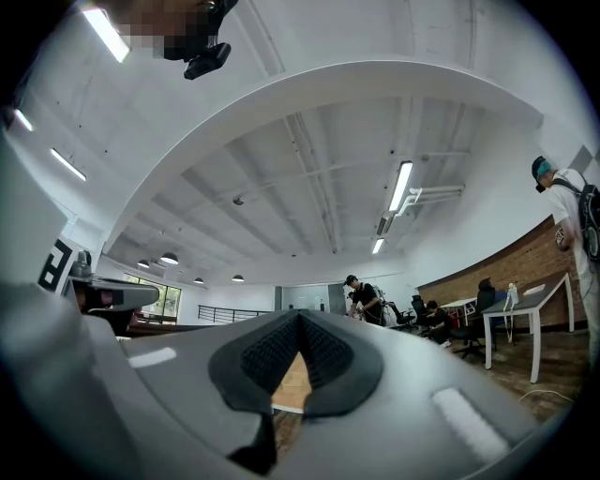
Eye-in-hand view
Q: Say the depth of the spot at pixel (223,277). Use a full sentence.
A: The distance between the camera and the spot at pixel (223,277) comes out to 22.6 feet.
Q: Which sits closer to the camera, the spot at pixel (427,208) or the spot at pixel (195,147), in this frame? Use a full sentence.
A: Of the spot at pixel (427,208) and the spot at pixel (195,147), the one in front from the camera's view is the spot at pixel (195,147).
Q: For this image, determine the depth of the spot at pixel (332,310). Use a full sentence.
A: In this image, the depth of the spot at pixel (332,310) is roughly 20.7 feet.
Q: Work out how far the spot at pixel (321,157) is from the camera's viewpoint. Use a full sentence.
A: As far as I can tell, the spot at pixel (321,157) is 6.8 feet from the camera.
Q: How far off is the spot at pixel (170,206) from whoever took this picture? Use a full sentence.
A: The spot at pixel (170,206) is at a depth of 10.0 feet.
